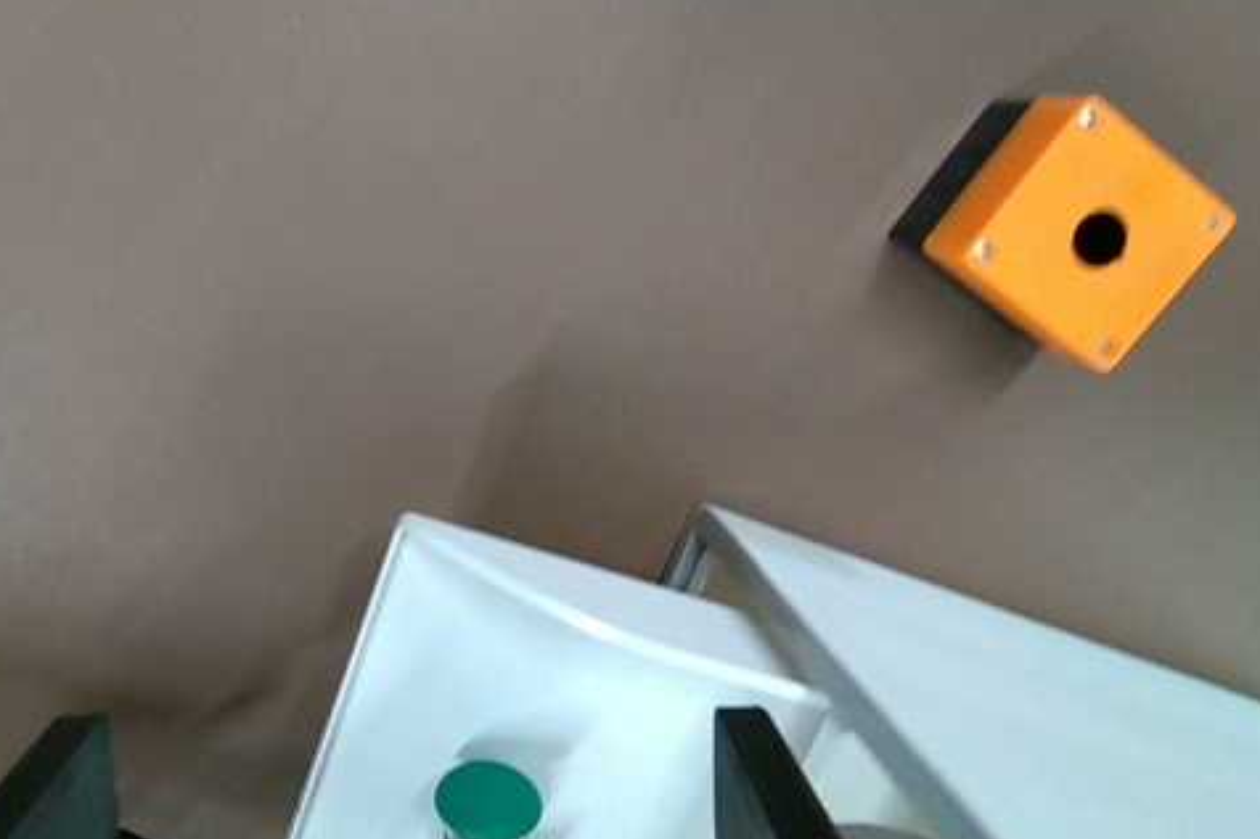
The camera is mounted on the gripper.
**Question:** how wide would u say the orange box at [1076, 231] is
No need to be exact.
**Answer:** Around 85 millimetres.

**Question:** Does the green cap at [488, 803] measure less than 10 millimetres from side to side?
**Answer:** No.

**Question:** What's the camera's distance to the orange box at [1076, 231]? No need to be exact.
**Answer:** Around 377 millimetres.

